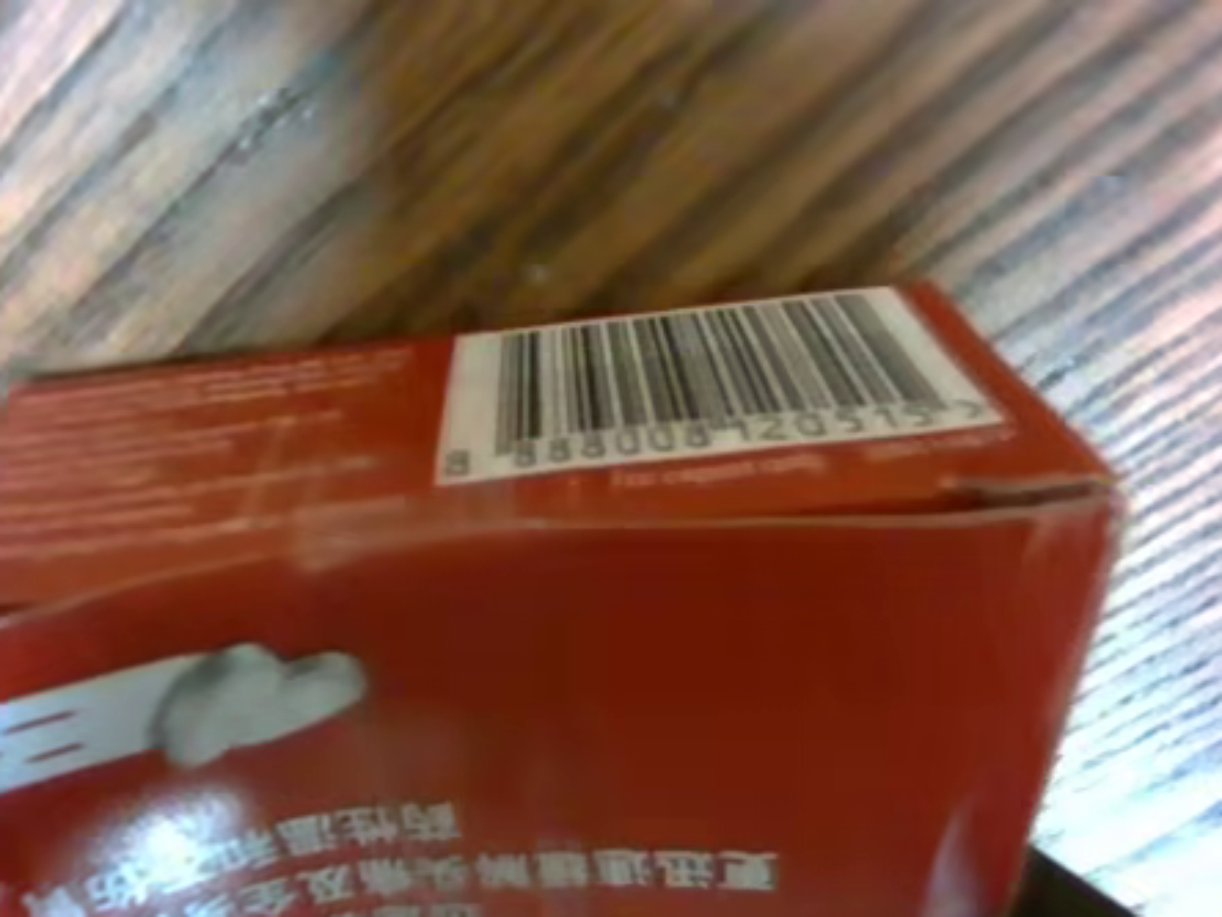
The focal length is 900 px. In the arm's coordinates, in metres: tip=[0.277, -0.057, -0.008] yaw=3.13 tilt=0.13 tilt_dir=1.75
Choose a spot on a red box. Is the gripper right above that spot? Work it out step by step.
Red box: at (485, 659)
Spot straight below the gripper: (526, 801)
Error right in the picture ~ -0.003 m
Error up in the picture ~ 0.047 m
Picture right, in the arm's axes = (cos(yaw), sin(yaw)) = (cos(3.13), sin(3.13)) = (-1.000, 0.012)
Picture up, in the arm's axes = (-sin(yaw), cos(yaw)) = (-0.012, -1.000)
Move = error right * picture right + error up * picture up = -0.003 * (-1.000, 0.012) + 0.047 * (-0.012, -1.000) = (0.002, -0.047) m
New position = tip + move = (0.277, -0.057) + (0.002, -0.047) = (0.279, -0.104) m
Length of the move = sqrt(0.002**2 + (-0.047)**2) = 0.047 m
Lined up (within 0.02 m)? 0.047 >= 0.02, so no
